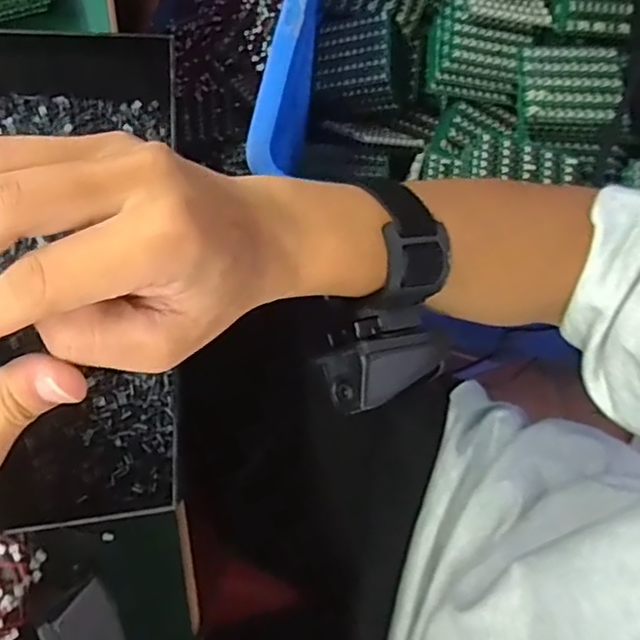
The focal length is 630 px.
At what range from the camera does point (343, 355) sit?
0.906ft

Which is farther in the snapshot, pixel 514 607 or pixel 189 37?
pixel 189 37

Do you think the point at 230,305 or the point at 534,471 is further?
the point at 534,471

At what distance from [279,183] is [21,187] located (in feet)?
0.36

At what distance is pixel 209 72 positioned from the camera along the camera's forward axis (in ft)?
2.36

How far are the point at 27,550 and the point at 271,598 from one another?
36.2cm

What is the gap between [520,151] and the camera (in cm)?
49.6

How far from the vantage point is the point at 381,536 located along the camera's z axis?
487 mm

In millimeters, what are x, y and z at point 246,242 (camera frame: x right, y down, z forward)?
(-26, -28, 219)

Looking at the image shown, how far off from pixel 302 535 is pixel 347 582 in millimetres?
46

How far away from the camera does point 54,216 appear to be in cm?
17.4

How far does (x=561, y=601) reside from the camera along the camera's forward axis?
1.166ft

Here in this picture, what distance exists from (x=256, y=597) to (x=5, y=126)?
0.49 metres

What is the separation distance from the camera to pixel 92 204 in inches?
7.01

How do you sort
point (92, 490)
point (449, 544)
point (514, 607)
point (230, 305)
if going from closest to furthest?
point (230, 305)
point (92, 490)
point (514, 607)
point (449, 544)

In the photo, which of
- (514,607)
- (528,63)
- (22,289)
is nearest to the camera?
(22,289)

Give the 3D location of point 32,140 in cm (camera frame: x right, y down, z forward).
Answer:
(-9.0, -5.6, 18.3)

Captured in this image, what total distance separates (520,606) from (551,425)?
17.1 centimetres

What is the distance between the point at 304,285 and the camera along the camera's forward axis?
0.812 ft

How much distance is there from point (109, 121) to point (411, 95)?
16.88 inches

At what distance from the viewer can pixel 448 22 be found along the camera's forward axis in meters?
0.60

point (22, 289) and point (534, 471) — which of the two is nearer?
point (22, 289)

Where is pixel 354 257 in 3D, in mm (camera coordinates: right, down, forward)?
(13, -26, 256)
